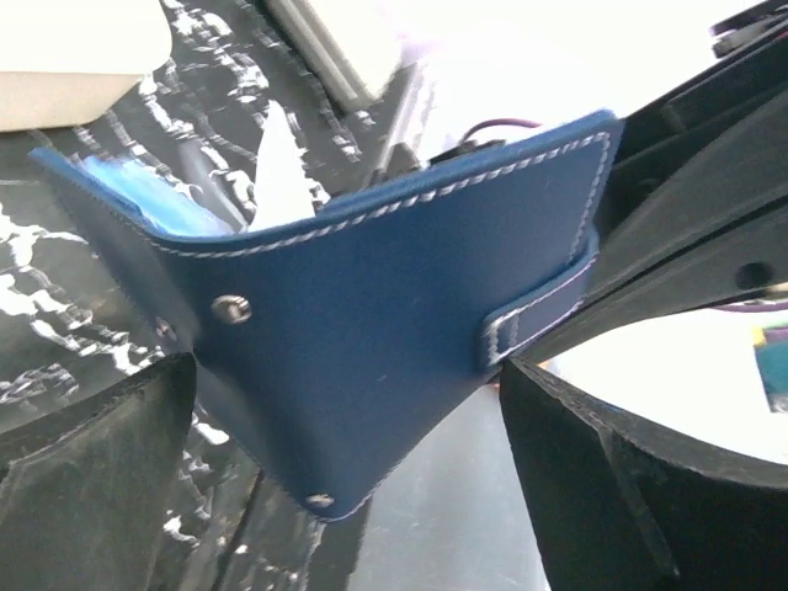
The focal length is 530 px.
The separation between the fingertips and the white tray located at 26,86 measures 235 mm.
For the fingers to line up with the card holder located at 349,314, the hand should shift 2 mm right.
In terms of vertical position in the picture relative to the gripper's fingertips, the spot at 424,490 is further down.
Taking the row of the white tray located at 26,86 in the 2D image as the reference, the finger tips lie below it.
